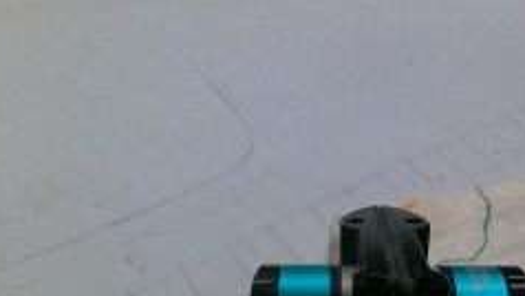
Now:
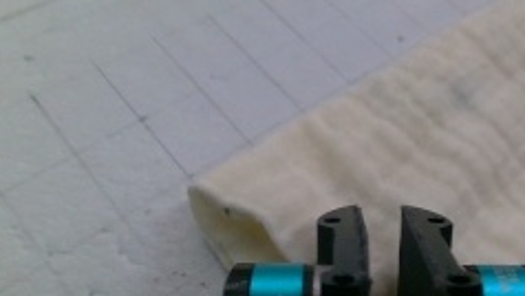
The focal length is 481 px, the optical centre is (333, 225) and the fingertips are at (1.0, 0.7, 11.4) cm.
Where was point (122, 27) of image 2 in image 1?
[203, 234]
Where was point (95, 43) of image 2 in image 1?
[182, 247]
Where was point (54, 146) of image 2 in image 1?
out of view
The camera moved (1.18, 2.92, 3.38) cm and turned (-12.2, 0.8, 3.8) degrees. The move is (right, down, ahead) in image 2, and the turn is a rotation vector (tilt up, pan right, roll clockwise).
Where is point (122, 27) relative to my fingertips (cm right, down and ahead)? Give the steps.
Match in image 1: (203, 234)
Lens distortion: small
With the camera's turn undone = (203, 234) rotated by (12.2, -0.8, -3.8) degrees = (191, 139)
Shift in y = 139 - 27 = 112 px
Pixels from centre = 139 - 225 = -86 px
Depth = (focal length * move down - pixels from centre * move ahead) / shift = (481 * 2.92 - (-86) * 3.38) / 112 = (1404.52 - (-290.68)) / 112 = 1695.2 / 112 = 15.1 cm
Right of the camera = (x - centre x) * depth / focal length = (122 - 333) * 15.1 / 481 = -6.6 cm
Down from the camera = (y - centre y) * depth / focal length = (27 - 225) * 15.1 / 481 = -6.2 cm
Offset = (right, down, depth) - fingertips = (-6.6, -6.2, 15.1) - (1.0, 0.7, 11.4) = (-7.6, -6.9, 3.7) cm
Is that point where the fingertips would close? no
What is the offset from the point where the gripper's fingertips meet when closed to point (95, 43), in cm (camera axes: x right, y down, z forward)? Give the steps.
Match in image 1: (182, 247)
Lens distortion: small
With the camera's turn undone = (182, 247) rotated by (12.2, -0.8, -3.8) degrees = (171, 154)
Shift in y = 154 - 43 = 111 px
Pixels from centre = 154 - 225 = -71 px
Depth = (focal length * move down - pixels from centre * move ahead) / shift = (481 * 2.92 - (-71) * 3.38) / 111 = (1404.52 - (-239.98)) / 111 = 1644.5 / 111 = 14.8 cm
Right of the camera = (x - centre x) * depth / focal length = (95 - 333) * 14.8 / 481 = -7.3 cm
Down from the camera = (y - centre y) * depth / focal length = (43 - 225) * 14.8 / 481 = -5.6 cm
Offset = (right, down, depth) - fingertips = (-7.3, -5.6, 14.8) - (1.0, 0.7, 11.4) = (-8.3, -6.3, 3.4) cm
Is that point where the fingertips would close? no
